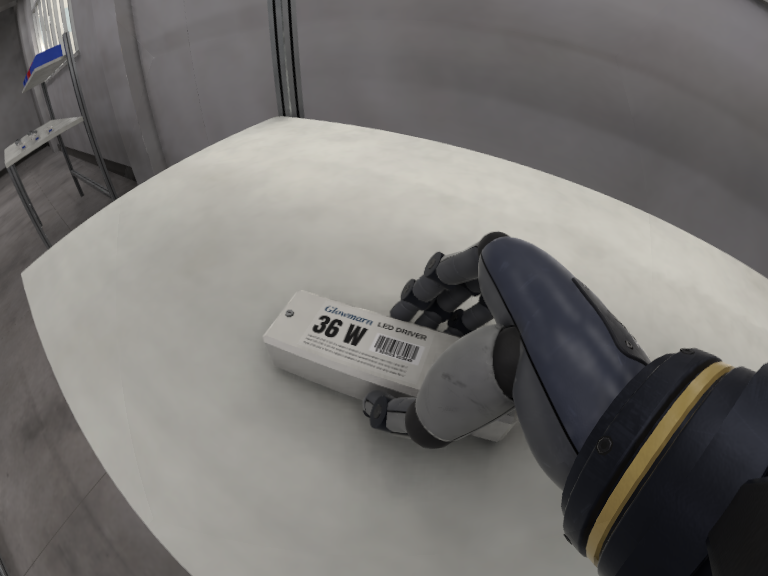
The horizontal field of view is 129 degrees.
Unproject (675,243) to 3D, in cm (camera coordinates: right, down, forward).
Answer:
(37.7, -5.8, 32.6)

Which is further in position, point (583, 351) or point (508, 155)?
point (508, 155)

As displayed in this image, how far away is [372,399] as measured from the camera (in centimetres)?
16.7

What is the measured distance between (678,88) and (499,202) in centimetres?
72.6

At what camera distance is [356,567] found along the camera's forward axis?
12.7 cm

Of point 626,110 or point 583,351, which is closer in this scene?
point 583,351

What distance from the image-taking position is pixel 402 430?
13.9 centimetres

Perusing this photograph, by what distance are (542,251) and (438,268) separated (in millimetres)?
62

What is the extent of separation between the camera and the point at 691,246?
0.325 meters

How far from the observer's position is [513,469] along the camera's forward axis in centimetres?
16.3

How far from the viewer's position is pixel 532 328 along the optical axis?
0.087 meters

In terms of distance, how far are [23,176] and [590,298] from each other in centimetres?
808.0

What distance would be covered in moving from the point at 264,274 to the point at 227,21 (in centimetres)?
146.2

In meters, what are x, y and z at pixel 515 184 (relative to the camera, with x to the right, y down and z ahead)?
(0.167, -0.132, 0.399)

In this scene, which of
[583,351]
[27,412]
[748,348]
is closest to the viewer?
[583,351]

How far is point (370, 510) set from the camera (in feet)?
0.490

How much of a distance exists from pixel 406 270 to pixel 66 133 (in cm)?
645.0

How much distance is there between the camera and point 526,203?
36.5 cm

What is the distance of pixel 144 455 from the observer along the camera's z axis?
0.518ft

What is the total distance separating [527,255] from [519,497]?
5.22 inches

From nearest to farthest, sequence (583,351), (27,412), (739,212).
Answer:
(583,351)
(739,212)
(27,412)

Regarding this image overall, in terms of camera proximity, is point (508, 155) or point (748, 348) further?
point (508, 155)

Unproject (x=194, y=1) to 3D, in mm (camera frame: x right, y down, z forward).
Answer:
(-880, -1330, 1011)
